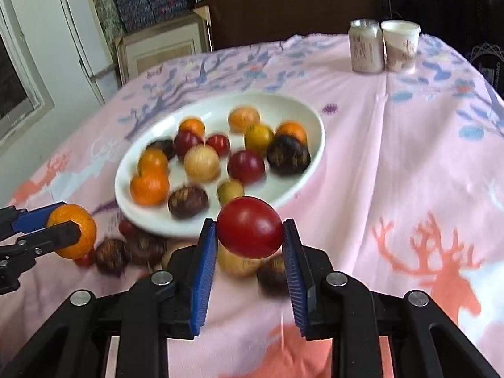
### Looking at this photo, what's the depth of the orange near (x=289, y=128) (cm)? Use a full sentence.
The range from the camera to the orange near (x=289, y=128) is 29.6 cm.

### From where the camera stands, is the red tomato near (x=249, y=229) or the paper cup near (x=401, y=35) closer? Use a full sentence.
Checking the red tomato near (x=249, y=229) against the paper cup near (x=401, y=35), the one with less depth is the red tomato.

### Grasp planning: width of the red tomato near (x=249, y=229) (cm)? Use a full sentence.
Side to side, the width of the red tomato near (x=249, y=229) is about 2.9 cm.

### What distance separates the can near (x=364, y=33) from the camera (cm)? Use a full sentence.
The z-distance from the camera to the can near (x=364, y=33) is 41.0 cm.

